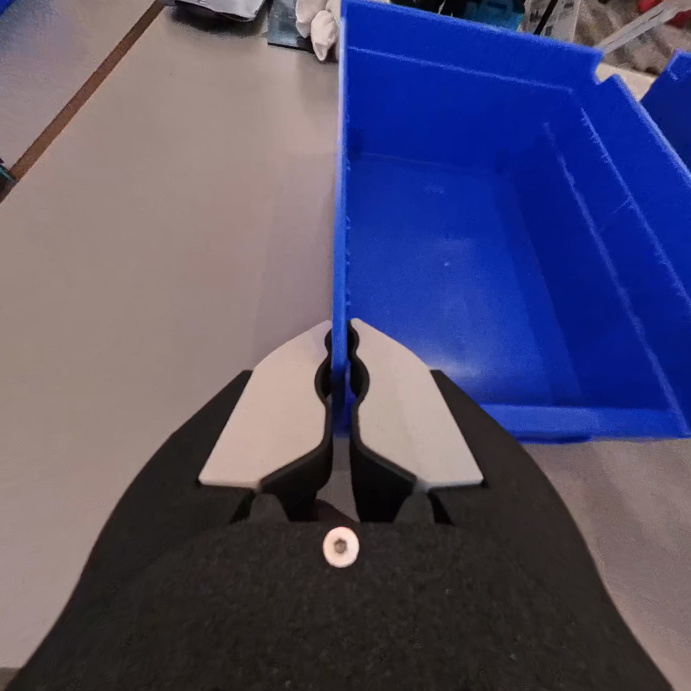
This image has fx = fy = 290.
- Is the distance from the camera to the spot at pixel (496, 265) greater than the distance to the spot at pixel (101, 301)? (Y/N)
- Y
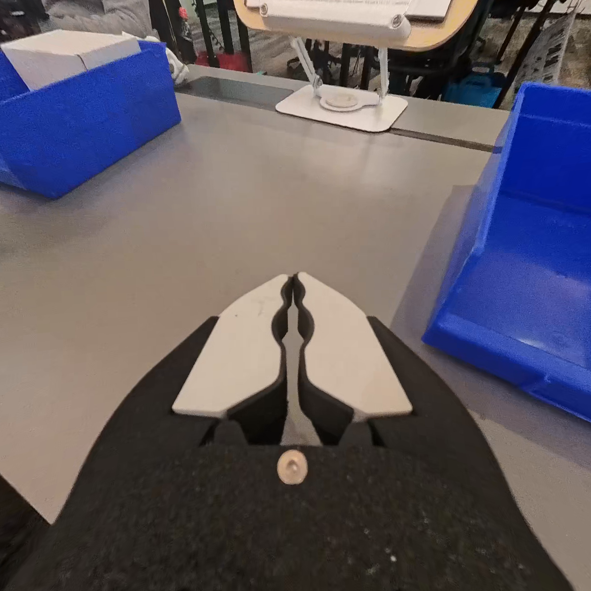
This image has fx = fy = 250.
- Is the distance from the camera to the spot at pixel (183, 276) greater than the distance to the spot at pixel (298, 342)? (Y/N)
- Y
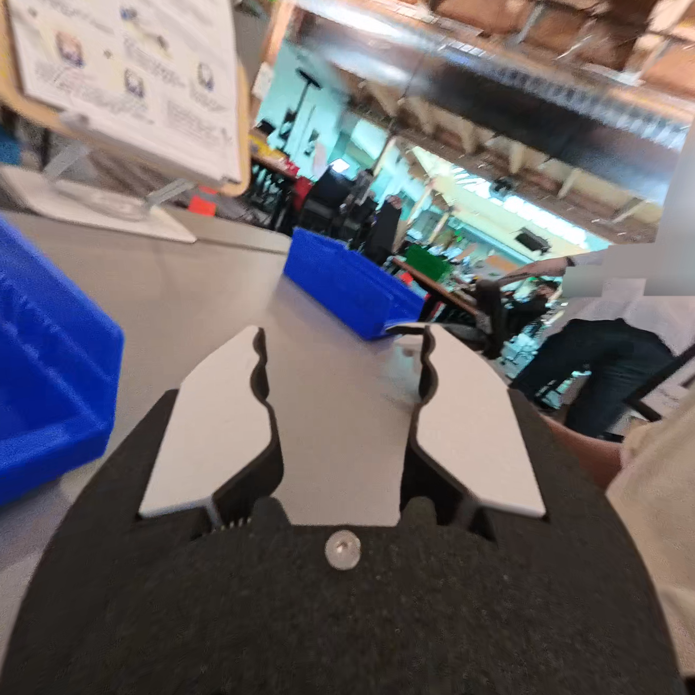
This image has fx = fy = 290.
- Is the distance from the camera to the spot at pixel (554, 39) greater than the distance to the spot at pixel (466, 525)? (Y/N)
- Y
